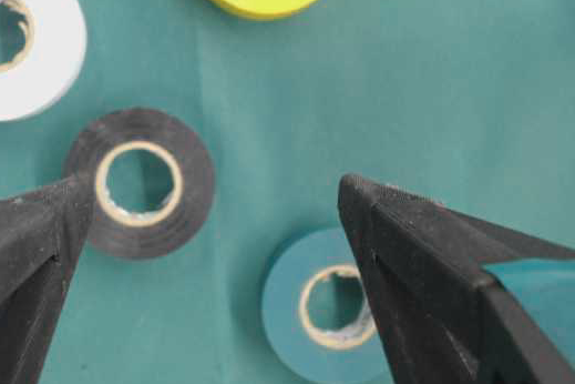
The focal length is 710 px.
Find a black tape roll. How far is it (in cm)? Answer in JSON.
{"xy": [135, 236], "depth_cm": 30.5}
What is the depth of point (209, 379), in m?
0.327
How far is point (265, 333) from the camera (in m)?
0.313
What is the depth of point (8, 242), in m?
0.113
